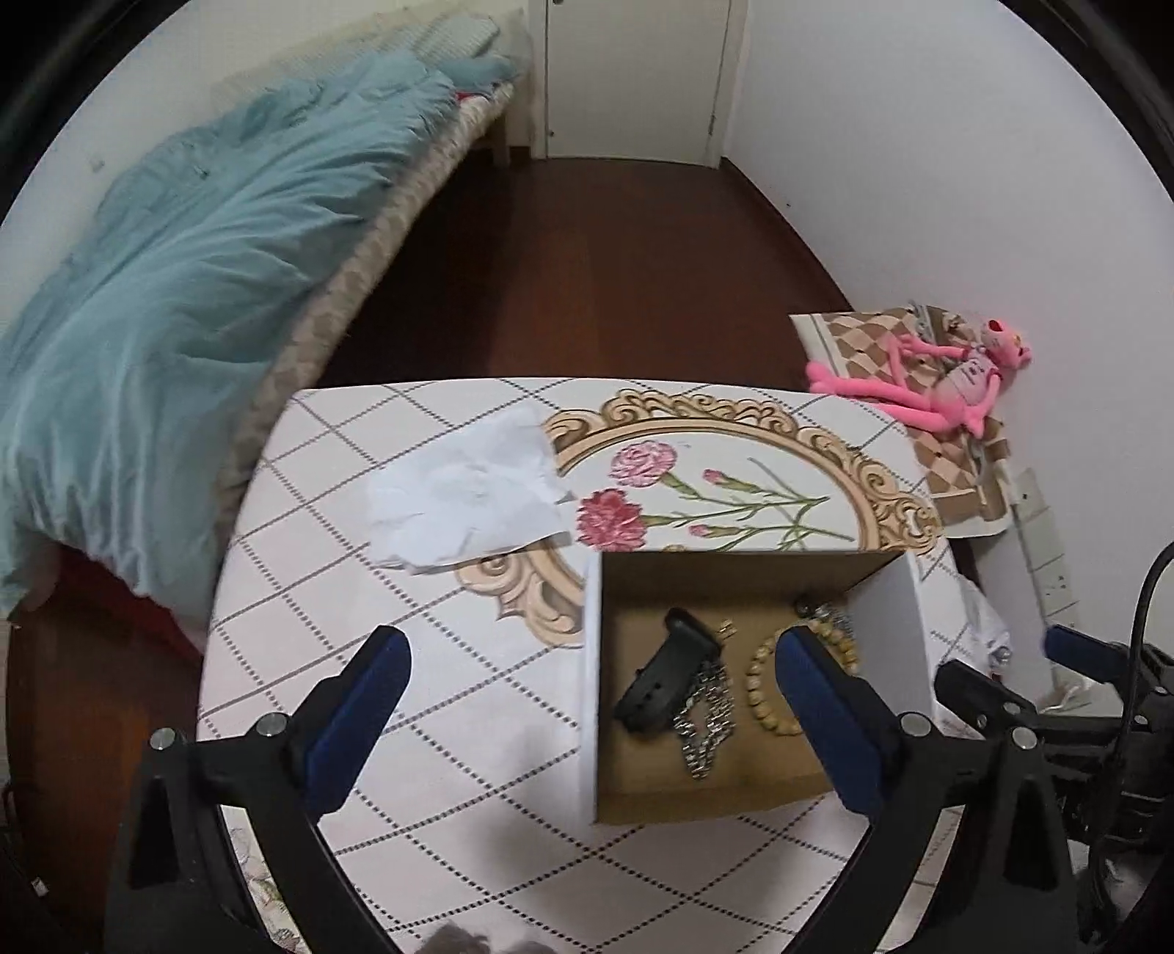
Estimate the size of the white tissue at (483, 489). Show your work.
True span ≈ 13.0 cm
Edges: (369, 535), (554, 462)
Span in the image = √((554 - 369)² + (535 - 462)²) = 199 px
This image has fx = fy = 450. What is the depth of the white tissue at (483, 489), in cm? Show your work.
Distance = focal length · true span / span in the image = 450 · 13.0 / 199 = 29.4 cm
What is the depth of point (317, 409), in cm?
32.1
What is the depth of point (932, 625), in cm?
24.8
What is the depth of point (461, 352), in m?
0.972
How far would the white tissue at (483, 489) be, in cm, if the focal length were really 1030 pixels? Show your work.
Distance = focal length · true span / span in the image = 1030 · 13.0 / 199 = 67.3 cm
